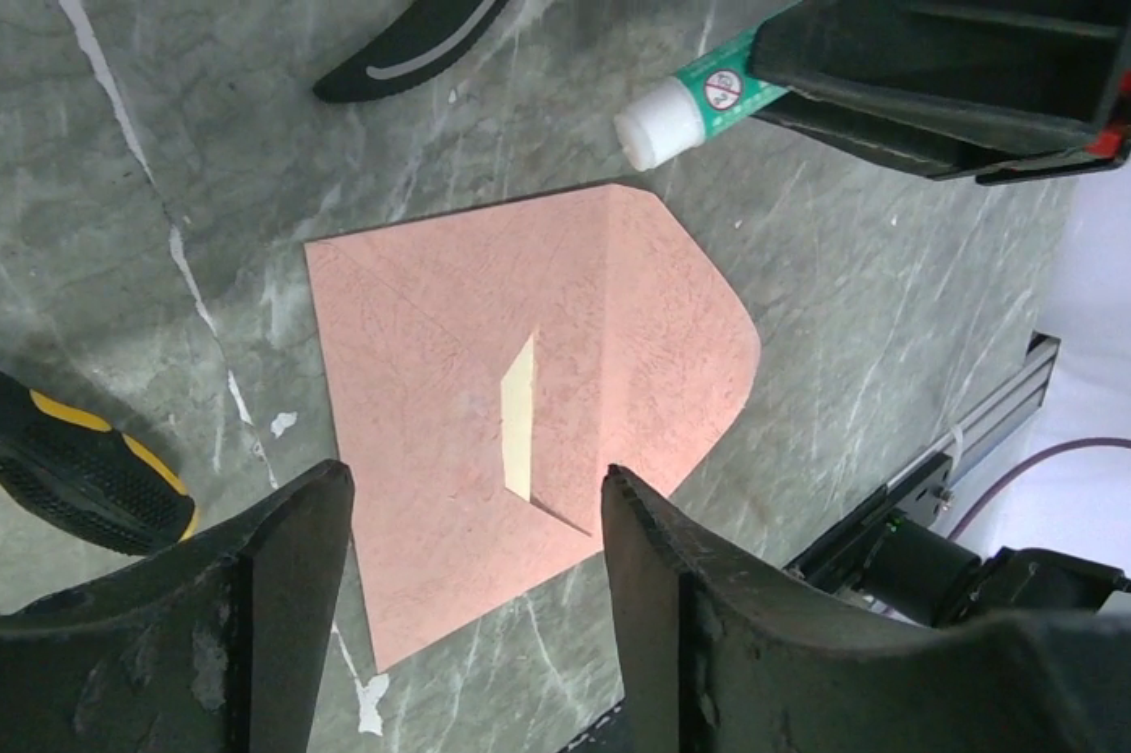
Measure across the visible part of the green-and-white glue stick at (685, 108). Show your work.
Physical span ≈ 3.5 cm
Opposite edges: (622, 146), (746, 73)
Apparent span = √((746 − 622)² + (146 − 73)²) = 144 px
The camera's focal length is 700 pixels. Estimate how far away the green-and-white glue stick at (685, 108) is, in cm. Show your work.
Distance = focal length × physical span ÷ apparent span = 700 × 3.5 ÷ 144 = 17.0 cm
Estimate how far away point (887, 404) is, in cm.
45.7
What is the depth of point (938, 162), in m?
0.205
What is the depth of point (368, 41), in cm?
17.8
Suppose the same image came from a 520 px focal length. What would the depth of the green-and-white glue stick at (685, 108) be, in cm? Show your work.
Distance = focal length × physical span ÷ apparent span = 520 × 3.5 ÷ 144 = 12.6 cm
